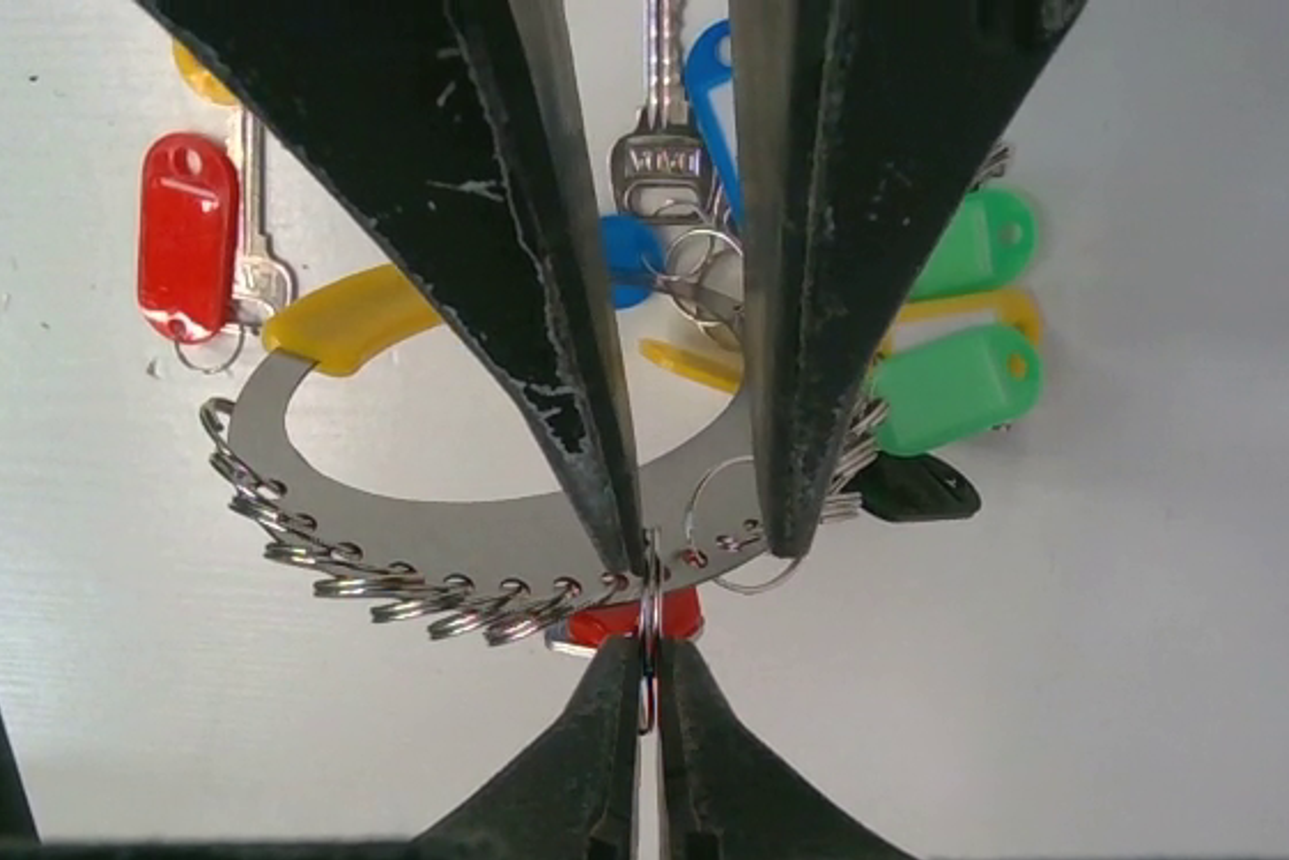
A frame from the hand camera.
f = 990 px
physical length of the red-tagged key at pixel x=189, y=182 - 2 inches.
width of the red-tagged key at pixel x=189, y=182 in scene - 1 inch.
